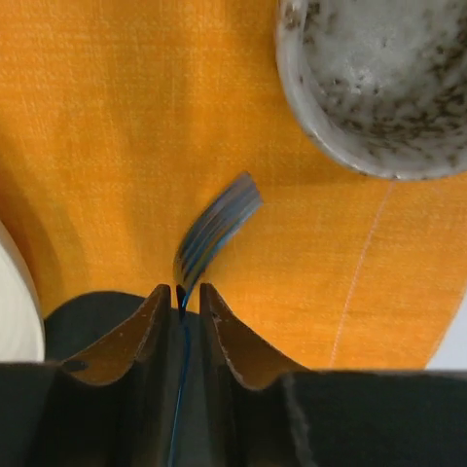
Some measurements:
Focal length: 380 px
Prompt: If someone looked at this image through the back of the sheet, on which side of the thin blue fork located at [217, 229] would they see the speckled grey ceramic cup located at [398, 78], left or right? Answer in JSON.
Response: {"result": "left"}

Prompt: In a horizontally flipped copy of this photo, which side of the thin blue fork located at [217, 229] would the speckled grey ceramic cup located at [398, 78] be on: left or right? Answer in JSON.
Response: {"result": "left"}

Prompt: Suppose the image is mirrored top-to-bottom; is the speckled grey ceramic cup located at [398, 78] then positioned higher in it than the thin blue fork located at [217, 229]? Answer in JSON.
Response: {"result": "no"}

